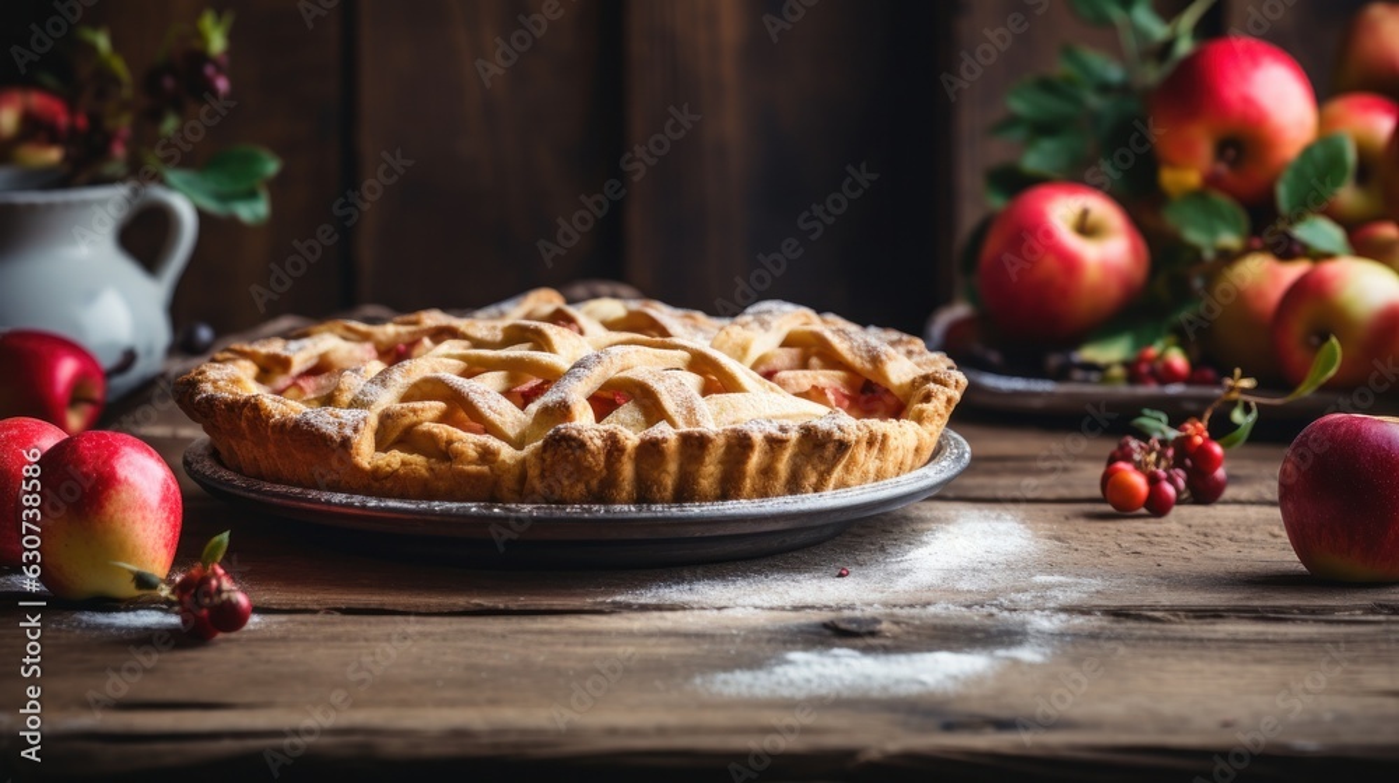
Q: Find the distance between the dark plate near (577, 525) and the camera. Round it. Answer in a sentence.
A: The distance between the lens and the dark plate near (577, 525) is 72 cm.
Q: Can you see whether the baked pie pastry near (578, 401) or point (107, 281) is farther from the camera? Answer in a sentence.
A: Of the baked pie pastry near (578, 401) and point (107, 281), the one with the larger depth is point (107, 281).
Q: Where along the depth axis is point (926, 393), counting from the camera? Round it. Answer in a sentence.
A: Point (926, 393) has a depth from the camera of 82 cm.
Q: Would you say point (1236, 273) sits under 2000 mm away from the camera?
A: yes
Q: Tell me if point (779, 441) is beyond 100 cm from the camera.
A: no
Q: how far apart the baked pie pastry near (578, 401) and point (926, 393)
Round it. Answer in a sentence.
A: Going straight from the baked pie pastry near (578, 401) to point (926, 393) covers 14 cm.
